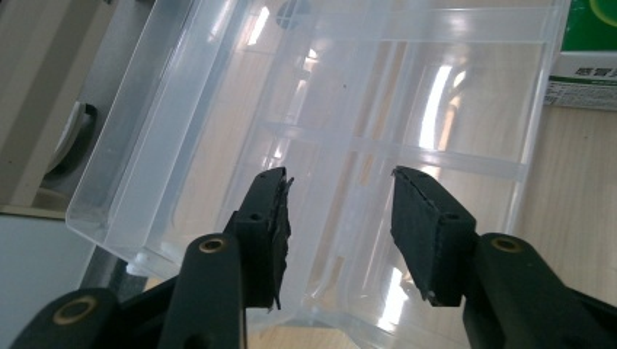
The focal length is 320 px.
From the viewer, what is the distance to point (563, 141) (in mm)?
262

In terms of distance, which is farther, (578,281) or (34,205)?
(34,205)

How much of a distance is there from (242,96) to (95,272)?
49.45 inches

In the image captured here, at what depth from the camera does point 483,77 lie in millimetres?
302

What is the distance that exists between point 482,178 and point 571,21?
129mm

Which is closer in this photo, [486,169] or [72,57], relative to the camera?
[486,169]

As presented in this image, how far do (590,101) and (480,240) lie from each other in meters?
0.264

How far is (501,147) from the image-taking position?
28.0cm

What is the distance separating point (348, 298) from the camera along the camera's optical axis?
0.299 meters

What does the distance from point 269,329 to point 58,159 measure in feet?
5.469

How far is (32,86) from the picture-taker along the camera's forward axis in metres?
1.012

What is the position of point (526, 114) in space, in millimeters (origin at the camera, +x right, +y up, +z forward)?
(192, 53, 278)

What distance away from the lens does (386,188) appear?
0.312 meters

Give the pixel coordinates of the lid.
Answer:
[349, 109]

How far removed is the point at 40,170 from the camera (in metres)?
1.067

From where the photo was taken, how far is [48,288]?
1.129 m

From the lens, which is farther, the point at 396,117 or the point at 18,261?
the point at 18,261

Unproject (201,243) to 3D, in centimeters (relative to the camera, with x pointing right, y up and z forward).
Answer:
(-2.5, -1.6, 7.3)
